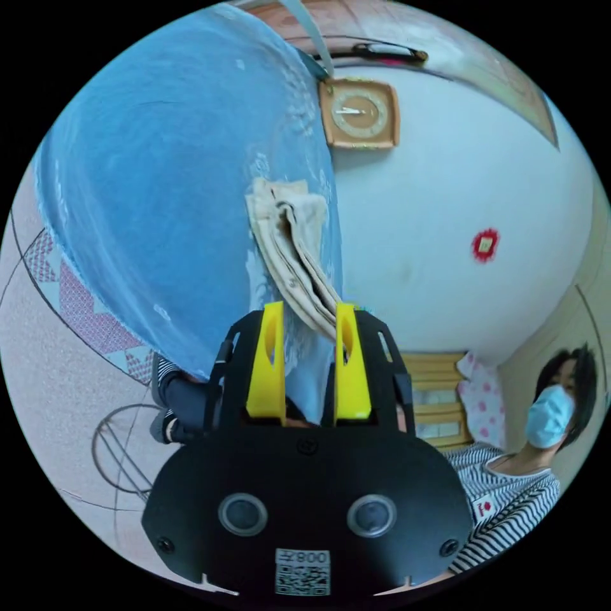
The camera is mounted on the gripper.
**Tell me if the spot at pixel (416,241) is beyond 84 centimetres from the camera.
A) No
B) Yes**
B)

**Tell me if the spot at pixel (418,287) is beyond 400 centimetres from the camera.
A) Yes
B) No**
B)

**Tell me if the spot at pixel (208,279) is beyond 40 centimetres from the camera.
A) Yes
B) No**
B)

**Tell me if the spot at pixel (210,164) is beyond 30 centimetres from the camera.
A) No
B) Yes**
A)

